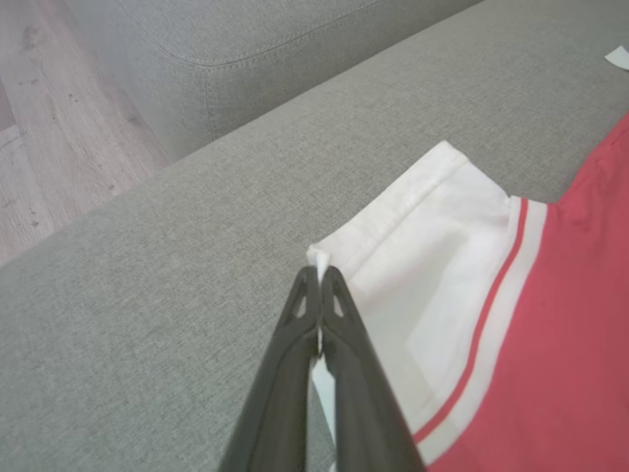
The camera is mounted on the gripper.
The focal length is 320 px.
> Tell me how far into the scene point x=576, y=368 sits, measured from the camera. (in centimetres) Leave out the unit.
13.0
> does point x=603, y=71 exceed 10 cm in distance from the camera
yes
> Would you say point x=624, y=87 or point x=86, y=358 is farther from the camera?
point x=624, y=87
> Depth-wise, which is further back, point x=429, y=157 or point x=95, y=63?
point x=95, y=63
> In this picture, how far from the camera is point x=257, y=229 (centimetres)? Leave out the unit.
18.3
